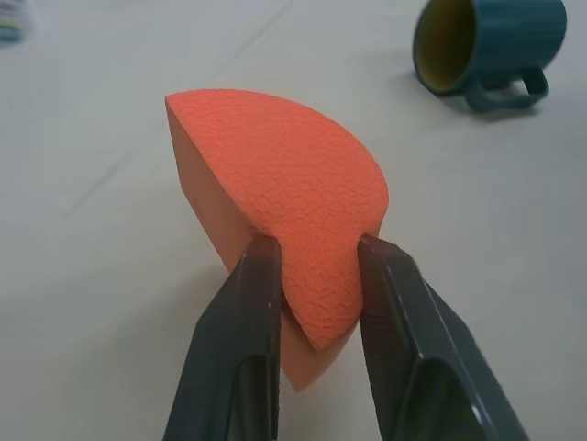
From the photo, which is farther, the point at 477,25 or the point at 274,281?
the point at 477,25

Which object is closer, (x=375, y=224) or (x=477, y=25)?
(x=375, y=224)

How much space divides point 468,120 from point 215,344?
0.30m

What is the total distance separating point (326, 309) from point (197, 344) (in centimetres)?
3.3

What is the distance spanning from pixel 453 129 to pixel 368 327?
25.6 centimetres

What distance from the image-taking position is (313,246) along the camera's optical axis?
0.09 meters

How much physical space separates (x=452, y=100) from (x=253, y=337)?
0.32m

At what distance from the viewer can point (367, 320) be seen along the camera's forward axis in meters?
0.08

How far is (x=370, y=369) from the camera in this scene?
0.08 m

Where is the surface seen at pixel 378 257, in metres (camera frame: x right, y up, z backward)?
(0.018, -0.008, -0.079)

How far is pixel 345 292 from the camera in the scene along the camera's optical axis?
0.288 feet

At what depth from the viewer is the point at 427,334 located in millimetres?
61

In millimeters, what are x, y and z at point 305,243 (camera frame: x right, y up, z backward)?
(3, -6, -93)

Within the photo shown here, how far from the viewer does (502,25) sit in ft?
0.84

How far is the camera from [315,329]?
8.2 centimetres

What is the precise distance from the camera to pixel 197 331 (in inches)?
2.53

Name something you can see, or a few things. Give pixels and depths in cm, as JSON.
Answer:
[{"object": "orange half-round foam block", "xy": [280, 197], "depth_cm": 9.9}, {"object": "mug", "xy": [485, 46], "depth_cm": 25.9}]

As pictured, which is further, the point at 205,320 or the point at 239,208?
the point at 239,208
